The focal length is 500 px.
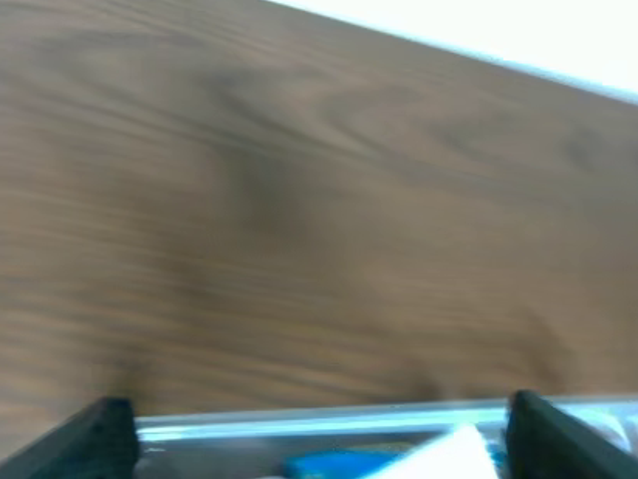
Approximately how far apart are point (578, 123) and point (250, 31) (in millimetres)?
327

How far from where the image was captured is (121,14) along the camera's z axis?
1.228 ft

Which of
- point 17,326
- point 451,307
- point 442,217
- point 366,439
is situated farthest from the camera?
point 442,217

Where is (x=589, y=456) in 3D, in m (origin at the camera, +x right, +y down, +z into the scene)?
(0.038, 0.031, 0.071)

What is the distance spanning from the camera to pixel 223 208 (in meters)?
0.343

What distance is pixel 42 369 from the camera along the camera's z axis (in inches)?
10.73

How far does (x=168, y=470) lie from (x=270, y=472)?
57 millimetres

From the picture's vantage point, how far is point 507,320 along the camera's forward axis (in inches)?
15.09

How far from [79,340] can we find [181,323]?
0.058 m

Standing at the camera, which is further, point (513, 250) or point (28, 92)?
point (513, 250)

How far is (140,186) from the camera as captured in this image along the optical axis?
33.0 centimetres

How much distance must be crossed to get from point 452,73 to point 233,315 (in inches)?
11.98

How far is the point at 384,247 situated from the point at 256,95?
15.2cm

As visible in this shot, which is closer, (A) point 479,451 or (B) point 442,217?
(A) point 479,451

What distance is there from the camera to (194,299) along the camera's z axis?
0.313 meters

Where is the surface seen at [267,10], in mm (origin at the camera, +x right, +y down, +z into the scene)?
(-44, -192, 421)

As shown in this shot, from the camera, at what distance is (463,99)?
0.456 meters

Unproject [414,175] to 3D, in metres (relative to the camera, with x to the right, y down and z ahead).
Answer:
(0.076, -0.051, 0.406)

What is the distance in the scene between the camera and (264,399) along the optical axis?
0.304m

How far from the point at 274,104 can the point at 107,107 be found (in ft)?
0.397

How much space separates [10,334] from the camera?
0.898 feet

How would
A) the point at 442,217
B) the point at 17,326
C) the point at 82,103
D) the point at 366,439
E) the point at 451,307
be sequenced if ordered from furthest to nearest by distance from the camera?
the point at 442,217, the point at 451,307, the point at 82,103, the point at 366,439, the point at 17,326

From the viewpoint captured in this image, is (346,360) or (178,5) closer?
(346,360)
